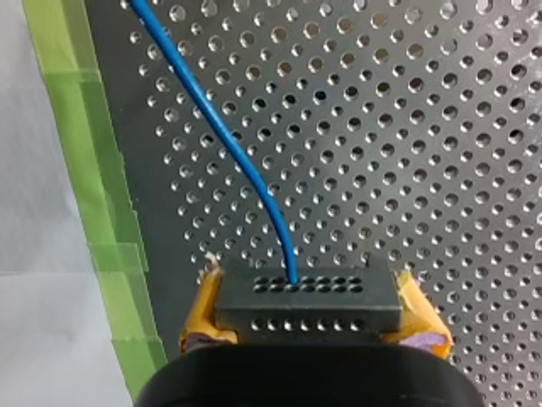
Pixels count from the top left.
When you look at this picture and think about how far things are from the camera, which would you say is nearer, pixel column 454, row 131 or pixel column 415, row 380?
Pixel column 415, row 380.

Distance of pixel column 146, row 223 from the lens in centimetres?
38.5cm.

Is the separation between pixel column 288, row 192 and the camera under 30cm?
No.

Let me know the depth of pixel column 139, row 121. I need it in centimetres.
35.2cm.

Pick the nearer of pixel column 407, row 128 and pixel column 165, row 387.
Pixel column 165, row 387.

